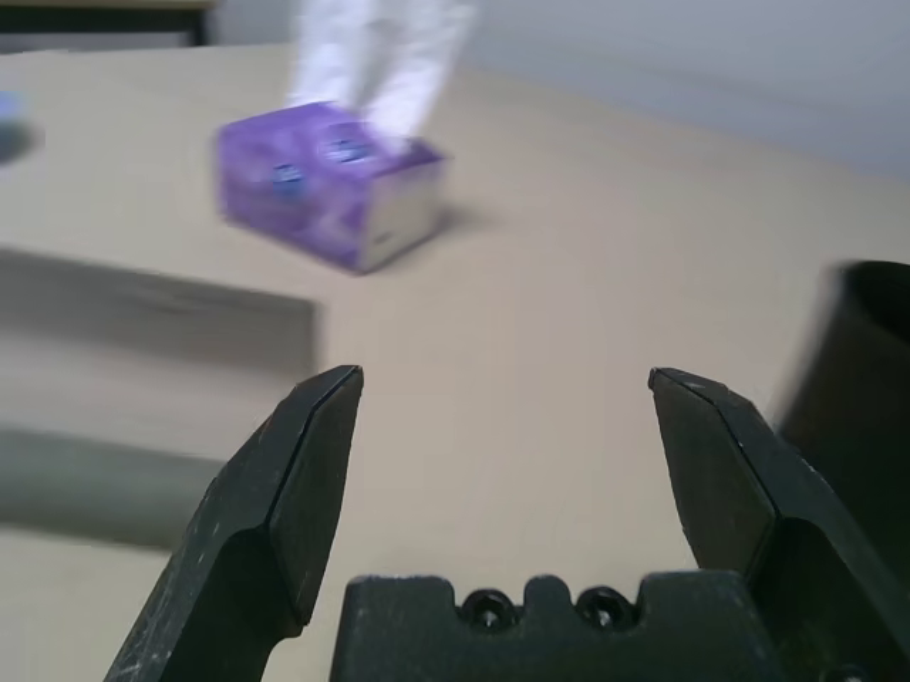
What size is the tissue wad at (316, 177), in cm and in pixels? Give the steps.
Real size: about 15.3 cm
Edges: (218, 138), (437, 225)
Size in pixels = sqrt((437 - 218)^2 + (225 - 138)^2) = 236 px
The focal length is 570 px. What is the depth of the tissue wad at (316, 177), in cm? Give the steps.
Depth = focal length * real size / size in pixels = 570 * 15.3 / 236 = 37.0 cm
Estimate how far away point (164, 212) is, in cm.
37.5
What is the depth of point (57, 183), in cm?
38.4
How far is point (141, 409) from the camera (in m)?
0.226
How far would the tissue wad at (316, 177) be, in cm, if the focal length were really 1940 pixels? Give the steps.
Depth = focal length * real size / size in pixels = 1940 * 15.3 / 236 = 125.8 cm
